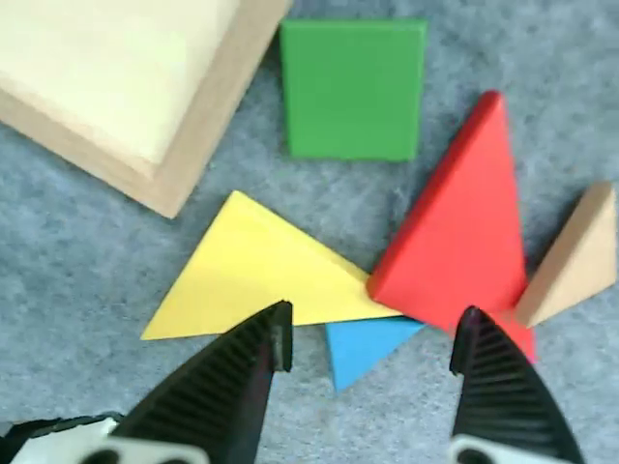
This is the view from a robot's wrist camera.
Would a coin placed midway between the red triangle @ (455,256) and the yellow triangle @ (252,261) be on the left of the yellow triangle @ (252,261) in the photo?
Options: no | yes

no

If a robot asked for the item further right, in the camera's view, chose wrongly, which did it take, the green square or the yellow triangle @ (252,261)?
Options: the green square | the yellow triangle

the yellow triangle

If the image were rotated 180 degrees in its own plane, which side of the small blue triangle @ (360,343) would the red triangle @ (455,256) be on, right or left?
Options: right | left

left

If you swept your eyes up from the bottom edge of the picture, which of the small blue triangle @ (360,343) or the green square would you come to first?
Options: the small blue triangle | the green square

the small blue triangle

